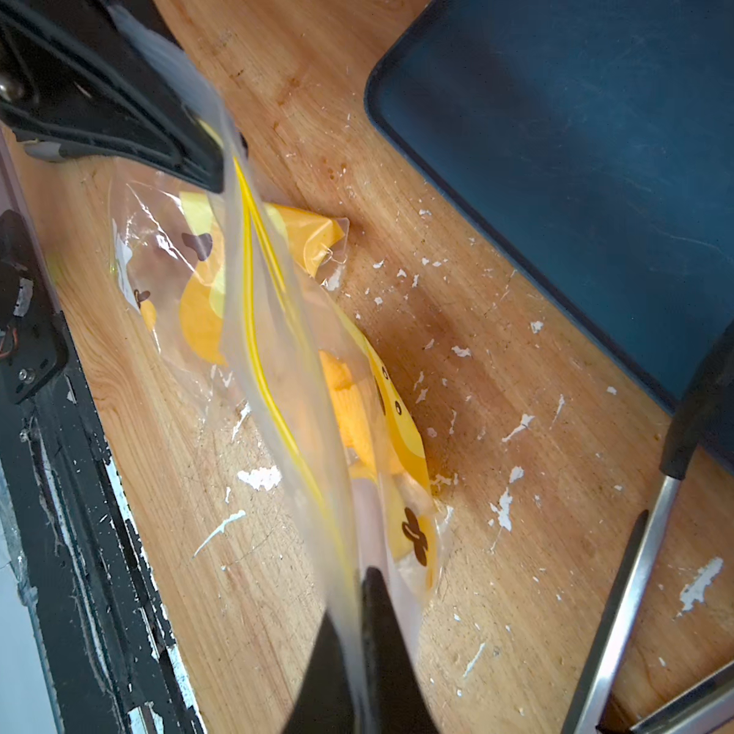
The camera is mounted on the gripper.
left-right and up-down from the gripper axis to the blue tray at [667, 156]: 170 millimeters right, 79 millimeters up
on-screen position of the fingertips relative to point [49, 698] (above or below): above
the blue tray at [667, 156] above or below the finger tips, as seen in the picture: above
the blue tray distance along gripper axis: 190 millimeters
